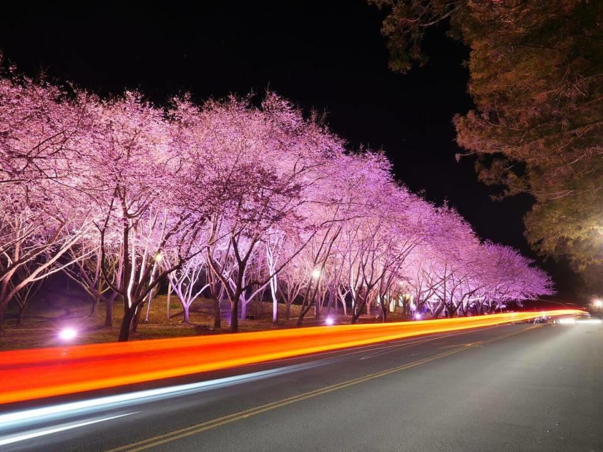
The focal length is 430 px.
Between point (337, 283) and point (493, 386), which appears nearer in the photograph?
point (493, 386)

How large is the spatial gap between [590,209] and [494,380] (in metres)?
11.1

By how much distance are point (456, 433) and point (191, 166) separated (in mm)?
13907

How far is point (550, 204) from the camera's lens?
65.1 ft

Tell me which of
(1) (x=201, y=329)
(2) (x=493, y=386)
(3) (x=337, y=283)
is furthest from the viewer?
(3) (x=337, y=283)

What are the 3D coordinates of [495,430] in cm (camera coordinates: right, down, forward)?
(261, 274, 576)

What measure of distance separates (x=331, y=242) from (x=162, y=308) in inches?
949

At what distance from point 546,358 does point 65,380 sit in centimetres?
1326

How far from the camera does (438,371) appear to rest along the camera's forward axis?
10.6 meters

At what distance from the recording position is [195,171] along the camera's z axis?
16828 millimetres

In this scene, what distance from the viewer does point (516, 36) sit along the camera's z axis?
10.1 m

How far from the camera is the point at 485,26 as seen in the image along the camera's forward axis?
10500 millimetres

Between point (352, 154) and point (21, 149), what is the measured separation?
711 inches

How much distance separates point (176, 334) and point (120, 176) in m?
11.8

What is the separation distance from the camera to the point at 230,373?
10.6 metres

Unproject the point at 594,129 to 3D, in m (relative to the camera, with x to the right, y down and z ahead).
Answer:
(8.20, -2.70, 12.02)

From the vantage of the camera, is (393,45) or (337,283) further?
(337,283)

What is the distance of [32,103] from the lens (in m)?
12.8

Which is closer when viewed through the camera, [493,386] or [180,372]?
[493,386]

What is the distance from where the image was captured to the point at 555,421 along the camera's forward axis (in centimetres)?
623

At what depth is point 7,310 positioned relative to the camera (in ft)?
132

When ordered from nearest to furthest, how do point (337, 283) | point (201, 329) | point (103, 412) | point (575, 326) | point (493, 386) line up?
point (103, 412)
point (493, 386)
point (201, 329)
point (575, 326)
point (337, 283)

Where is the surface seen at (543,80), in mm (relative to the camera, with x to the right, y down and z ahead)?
(6443, -3879, 11453)
